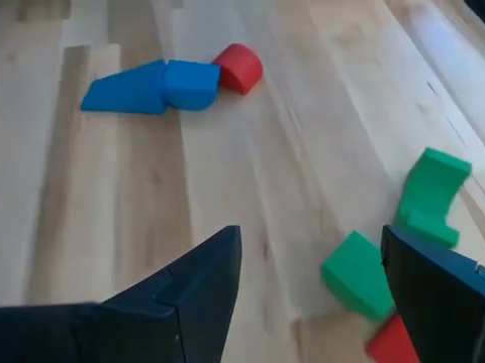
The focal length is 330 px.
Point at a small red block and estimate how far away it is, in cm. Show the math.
Location: (238, 61)
Edges: (221, 53), (253, 85)
Size in the image = sqrt((253 - 221)**2 + (85 - 53)**2) = 45 px
Real size ~ 3.4 cm
Distance = focal length * real size / size in the image = 330 * 3.4 / 45 = 24.9 cm
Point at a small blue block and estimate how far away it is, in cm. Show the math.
Location: (191, 79)
Edges: (164, 82), (216, 89)
Size in the image = sqrt((216 - 164)**2 + (89 - 82)**2) = 52 px
Real size ~ 3.6 cm
Distance = focal length * real size / size in the image = 330 * 3.6 / 52 = 22.8 cm
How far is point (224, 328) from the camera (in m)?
0.088
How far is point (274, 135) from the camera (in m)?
0.238
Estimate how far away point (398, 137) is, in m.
0.248
